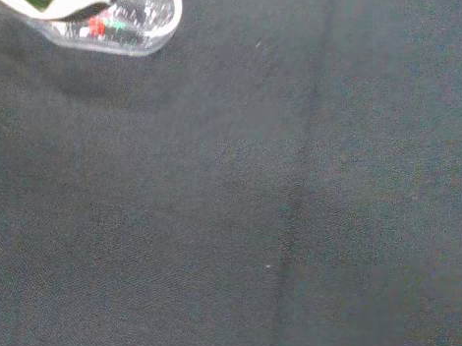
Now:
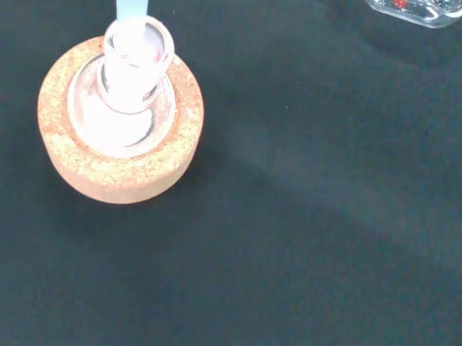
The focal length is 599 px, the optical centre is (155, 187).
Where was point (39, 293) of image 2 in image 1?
out of view
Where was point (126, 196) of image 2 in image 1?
out of view
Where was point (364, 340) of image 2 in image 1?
out of view
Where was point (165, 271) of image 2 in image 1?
out of view
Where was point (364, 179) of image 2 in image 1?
[73, 285]
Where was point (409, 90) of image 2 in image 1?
[123, 144]
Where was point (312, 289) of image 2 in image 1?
out of view
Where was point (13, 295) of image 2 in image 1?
out of view
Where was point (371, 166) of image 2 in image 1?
[81, 264]
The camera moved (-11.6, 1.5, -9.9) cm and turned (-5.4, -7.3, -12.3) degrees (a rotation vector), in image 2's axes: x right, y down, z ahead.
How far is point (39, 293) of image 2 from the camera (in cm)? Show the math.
Same point in image 1: out of view, so can't triangulate
Depth ≈ 28.9 cm
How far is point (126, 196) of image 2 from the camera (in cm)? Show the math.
Same point in image 1: out of view, so can't triangulate
Depth ≈ 29.2 cm
